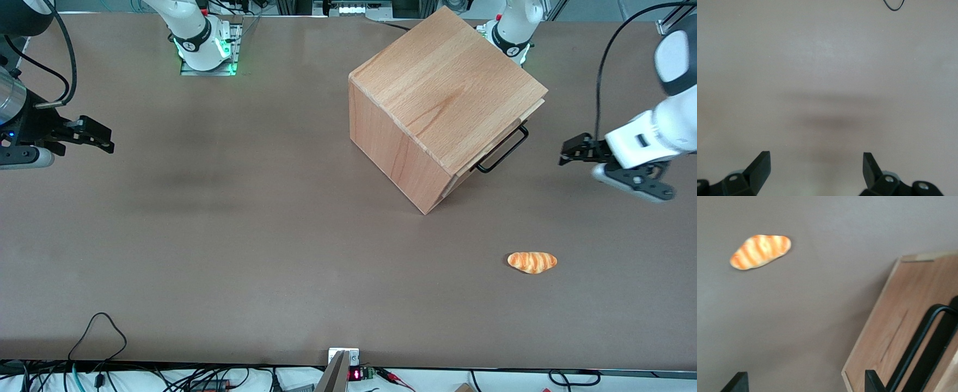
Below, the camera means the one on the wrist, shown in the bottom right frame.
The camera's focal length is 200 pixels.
Input: If I'm looking through this camera, how far away is the roll at (760, 252), in centimetres? Return JSON.
Output: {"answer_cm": 42.3}
Input: camera to the point at (910, 197) distance pls
Report lengths in centimetres. Return JSON.
Output: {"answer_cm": 48.5}
Input: Need depth of the point at (946, 205) from the camera. Report lengths in centimetres. Return JSON.
Output: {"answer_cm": 49.9}
Input: The point at (776, 343) and the point at (931, 334): which of them is farther from the lens? Return JSON.
Output: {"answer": "point at (776, 343)"}
Input: Find the distance between the point at (697, 217) and the camera. Report lengths in centimetres. Return JSON.
Output: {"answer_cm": 42.7}
Input: Is the camera closer to the point at (910, 331) than to the point at (855, 315)? Return JSON.
Output: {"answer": true}
